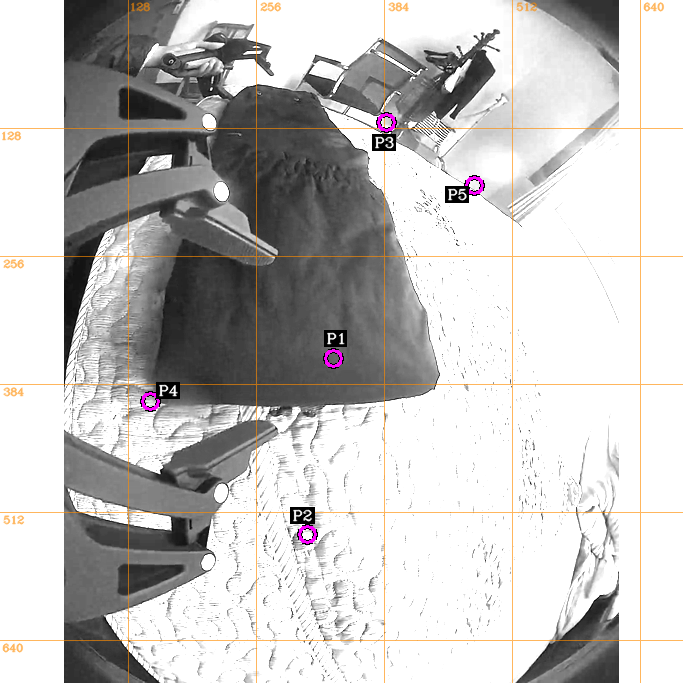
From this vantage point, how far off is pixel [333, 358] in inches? ~7 inches.
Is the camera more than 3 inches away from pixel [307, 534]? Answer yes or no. Yes.
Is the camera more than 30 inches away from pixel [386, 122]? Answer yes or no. Yes.
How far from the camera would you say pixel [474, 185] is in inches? ~74 inches.
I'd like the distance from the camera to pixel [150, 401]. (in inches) ~6 inches.
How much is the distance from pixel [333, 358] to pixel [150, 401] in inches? ~5 inches.
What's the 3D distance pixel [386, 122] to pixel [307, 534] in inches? ~101 inches.
